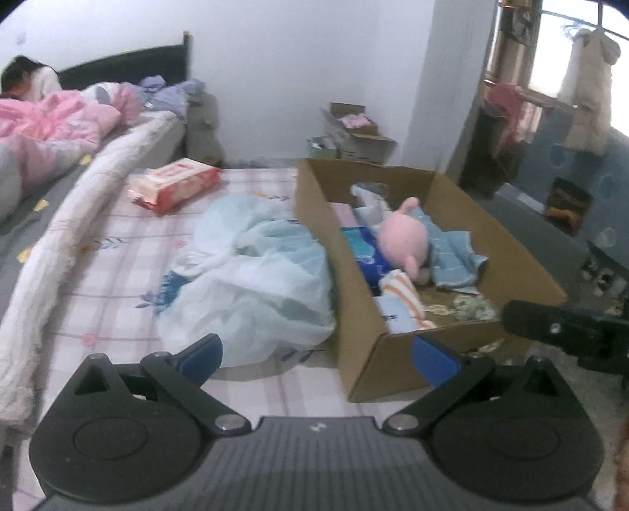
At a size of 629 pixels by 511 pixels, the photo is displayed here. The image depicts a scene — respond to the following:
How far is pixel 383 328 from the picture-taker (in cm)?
20.7

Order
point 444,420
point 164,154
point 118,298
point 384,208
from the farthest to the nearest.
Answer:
point 164,154 → point 384,208 → point 118,298 → point 444,420

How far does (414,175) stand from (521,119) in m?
2.272

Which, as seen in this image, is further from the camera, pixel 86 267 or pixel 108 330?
pixel 86 267

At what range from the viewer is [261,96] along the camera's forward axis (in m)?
1.680

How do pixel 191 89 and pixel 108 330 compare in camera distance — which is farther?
pixel 191 89

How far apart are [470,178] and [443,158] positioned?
0.469 m

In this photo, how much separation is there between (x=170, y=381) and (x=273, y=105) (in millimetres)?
2039

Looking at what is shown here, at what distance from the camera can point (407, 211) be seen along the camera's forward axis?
0.390m

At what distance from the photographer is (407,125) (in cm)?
151.5

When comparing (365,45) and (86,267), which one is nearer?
(86,267)

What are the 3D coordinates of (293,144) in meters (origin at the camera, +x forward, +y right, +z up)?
(1.961, -0.187, 0.898)

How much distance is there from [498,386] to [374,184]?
1.605ft

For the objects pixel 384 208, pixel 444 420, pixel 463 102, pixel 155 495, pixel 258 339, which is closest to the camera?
pixel 155 495

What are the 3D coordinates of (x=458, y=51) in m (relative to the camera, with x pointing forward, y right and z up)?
(1.160, 0.787, 1.229)

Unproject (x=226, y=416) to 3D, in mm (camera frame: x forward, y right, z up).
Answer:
(61, -22, -35)

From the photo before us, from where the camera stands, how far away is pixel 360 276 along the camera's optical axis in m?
0.242

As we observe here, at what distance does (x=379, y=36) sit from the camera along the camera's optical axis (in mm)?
1485

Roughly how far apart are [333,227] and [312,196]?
0.327 ft

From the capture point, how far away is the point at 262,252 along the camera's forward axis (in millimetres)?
282

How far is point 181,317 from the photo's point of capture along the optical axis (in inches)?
10.26

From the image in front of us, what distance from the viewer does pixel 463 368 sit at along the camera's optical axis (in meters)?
0.083

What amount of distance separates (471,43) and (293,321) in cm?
177.8
